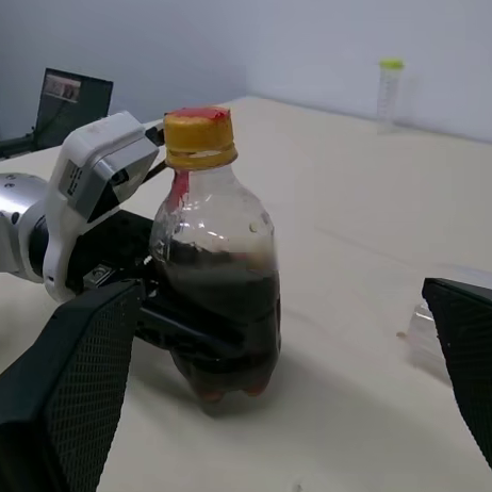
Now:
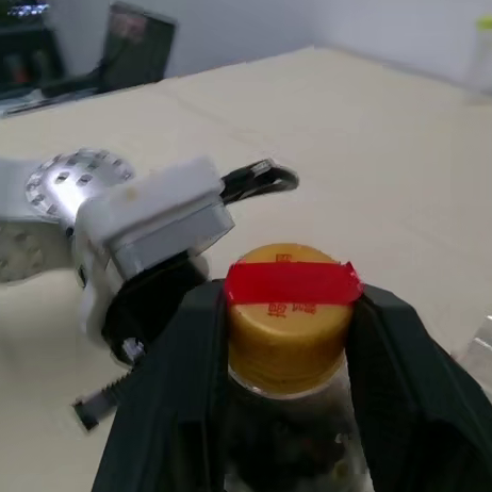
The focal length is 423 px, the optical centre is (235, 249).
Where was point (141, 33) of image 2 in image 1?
[77, 93]
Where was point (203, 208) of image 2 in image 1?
moved
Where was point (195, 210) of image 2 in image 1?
moved
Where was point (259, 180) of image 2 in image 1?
moved
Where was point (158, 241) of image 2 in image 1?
moved
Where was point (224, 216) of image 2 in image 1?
moved
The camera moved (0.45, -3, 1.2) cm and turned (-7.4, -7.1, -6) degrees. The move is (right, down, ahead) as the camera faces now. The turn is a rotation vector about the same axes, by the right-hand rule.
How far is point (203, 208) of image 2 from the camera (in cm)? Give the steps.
Same point in image 1: it moved, so can't triangulate
Depth by eye ≈ 14.3 cm
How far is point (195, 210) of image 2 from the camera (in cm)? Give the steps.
Same point in image 1: it moved, so can't triangulate
Depth by eye ≈ 14.0 cm
